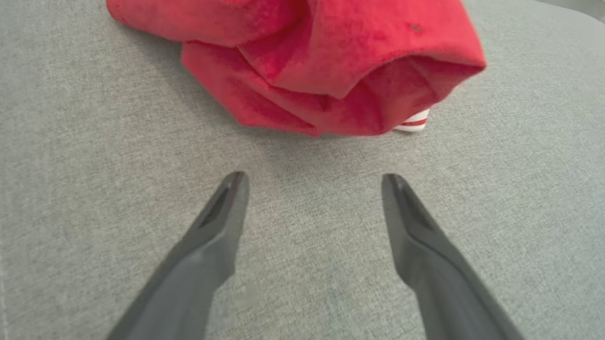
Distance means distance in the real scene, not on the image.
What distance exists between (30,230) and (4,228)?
1.3 cm

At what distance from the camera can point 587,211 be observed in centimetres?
22.8

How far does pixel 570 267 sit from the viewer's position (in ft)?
0.636

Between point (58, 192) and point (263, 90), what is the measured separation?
9.6cm

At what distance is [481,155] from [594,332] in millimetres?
111

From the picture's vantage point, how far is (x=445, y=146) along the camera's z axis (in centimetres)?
21.1

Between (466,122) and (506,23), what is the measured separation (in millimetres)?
229

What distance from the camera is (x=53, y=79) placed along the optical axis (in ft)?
0.550

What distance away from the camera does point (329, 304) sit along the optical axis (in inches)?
5.53

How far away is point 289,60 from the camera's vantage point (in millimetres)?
122

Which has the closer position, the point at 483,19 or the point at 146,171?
the point at 146,171

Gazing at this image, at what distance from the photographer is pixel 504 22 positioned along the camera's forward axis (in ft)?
1.228

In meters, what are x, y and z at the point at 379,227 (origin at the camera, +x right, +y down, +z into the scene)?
(0.037, 0.028, 0.165)

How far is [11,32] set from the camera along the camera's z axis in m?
0.184

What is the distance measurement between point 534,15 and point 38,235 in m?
0.550

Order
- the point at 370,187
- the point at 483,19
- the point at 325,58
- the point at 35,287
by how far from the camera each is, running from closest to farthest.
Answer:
the point at 325,58 → the point at 35,287 → the point at 370,187 → the point at 483,19

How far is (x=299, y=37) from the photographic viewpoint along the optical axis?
0.398ft

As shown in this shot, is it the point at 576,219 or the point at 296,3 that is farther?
the point at 576,219

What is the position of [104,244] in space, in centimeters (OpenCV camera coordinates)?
(-7.7, 2.9, 13.4)

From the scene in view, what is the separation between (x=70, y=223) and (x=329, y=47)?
123 millimetres

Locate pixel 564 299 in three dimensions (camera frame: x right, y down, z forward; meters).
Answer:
(0.139, 0.069, 0.180)

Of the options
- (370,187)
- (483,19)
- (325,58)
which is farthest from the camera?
(483,19)

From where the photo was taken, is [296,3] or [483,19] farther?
[483,19]
